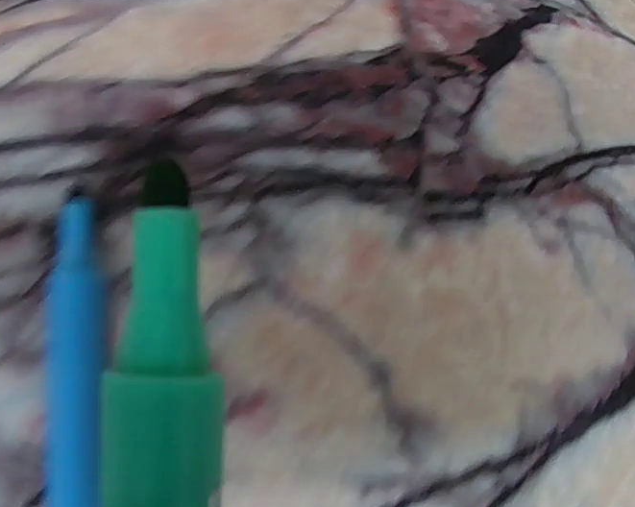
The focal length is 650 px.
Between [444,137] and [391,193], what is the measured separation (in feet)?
0.088

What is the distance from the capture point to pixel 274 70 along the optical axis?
7.56 inches

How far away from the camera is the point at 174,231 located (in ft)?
0.249

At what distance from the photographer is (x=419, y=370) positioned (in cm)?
17.6

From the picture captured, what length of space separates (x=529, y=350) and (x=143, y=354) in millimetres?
141

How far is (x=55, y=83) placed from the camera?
0.591 feet

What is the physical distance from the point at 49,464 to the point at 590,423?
0.515 ft

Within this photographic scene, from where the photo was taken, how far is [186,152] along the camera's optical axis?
0.181 metres

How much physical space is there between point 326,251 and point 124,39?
0.090 meters

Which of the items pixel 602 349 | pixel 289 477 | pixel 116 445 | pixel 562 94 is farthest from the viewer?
pixel 562 94

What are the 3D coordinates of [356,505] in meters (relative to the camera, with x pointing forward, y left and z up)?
(0.164, -0.013, -0.067)

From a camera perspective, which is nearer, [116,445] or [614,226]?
[116,445]

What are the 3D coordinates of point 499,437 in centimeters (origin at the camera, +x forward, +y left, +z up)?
(17.5, -5.5, -5.1)

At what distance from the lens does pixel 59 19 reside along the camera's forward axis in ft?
0.611

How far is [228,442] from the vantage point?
0.534 ft

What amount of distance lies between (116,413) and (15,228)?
119 millimetres

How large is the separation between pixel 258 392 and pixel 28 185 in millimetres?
87

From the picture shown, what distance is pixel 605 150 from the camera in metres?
0.206

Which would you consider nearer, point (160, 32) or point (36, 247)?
point (36, 247)

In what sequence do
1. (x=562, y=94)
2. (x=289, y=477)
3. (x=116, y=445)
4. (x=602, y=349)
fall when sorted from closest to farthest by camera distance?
1. (x=116, y=445)
2. (x=289, y=477)
3. (x=602, y=349)
4. (x=562, y=94)

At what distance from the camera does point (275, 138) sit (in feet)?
0.611

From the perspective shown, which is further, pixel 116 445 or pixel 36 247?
pixel 36 247

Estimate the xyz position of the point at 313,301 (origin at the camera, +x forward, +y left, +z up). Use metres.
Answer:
(0.176, 0.001, -0.013)
